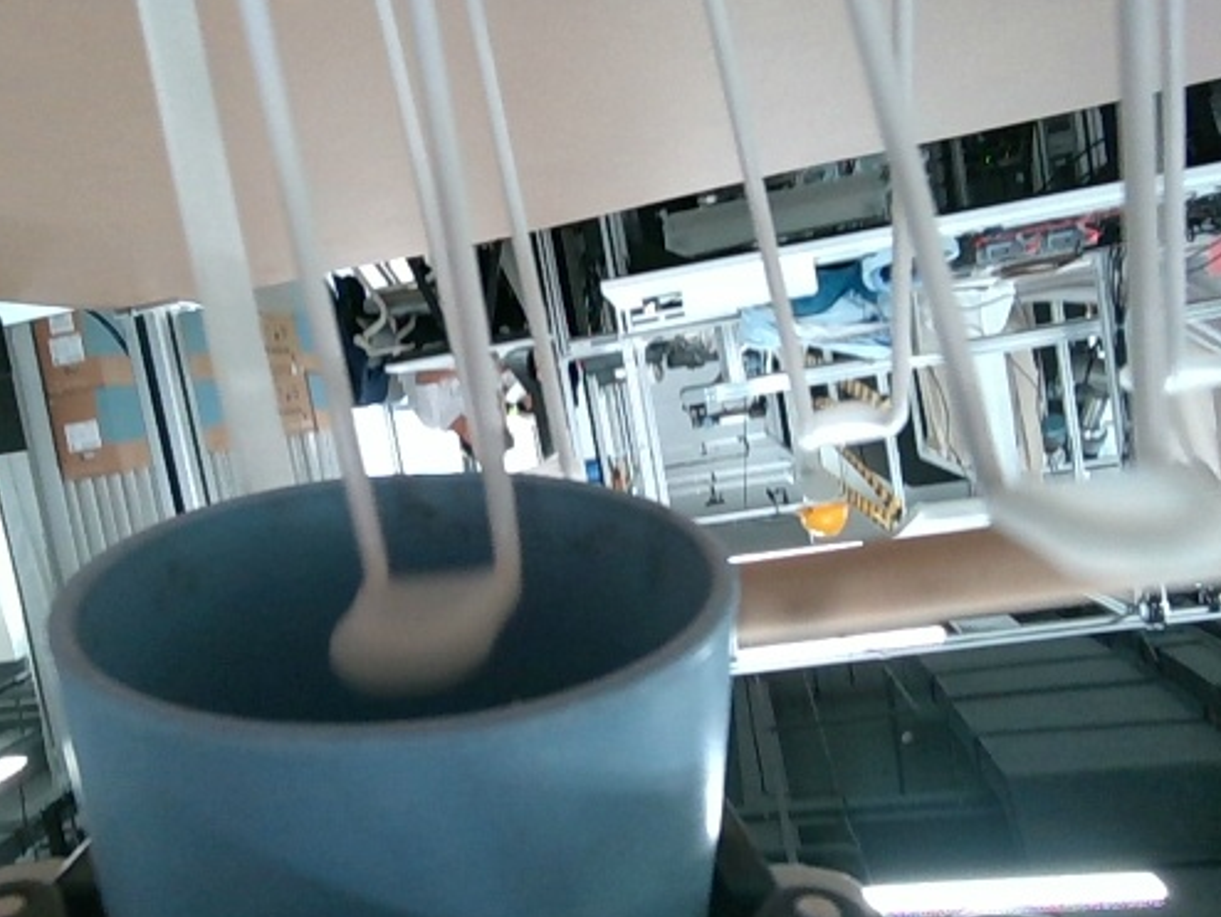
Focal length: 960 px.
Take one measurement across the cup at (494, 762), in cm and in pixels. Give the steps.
Actual size: about 7.3 cm
Edges: (80, 762), (725, 762)
Size in pixels = 725 - 80 = 645 px
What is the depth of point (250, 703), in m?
0.149
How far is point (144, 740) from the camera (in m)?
0.095
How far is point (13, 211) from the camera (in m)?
0.480
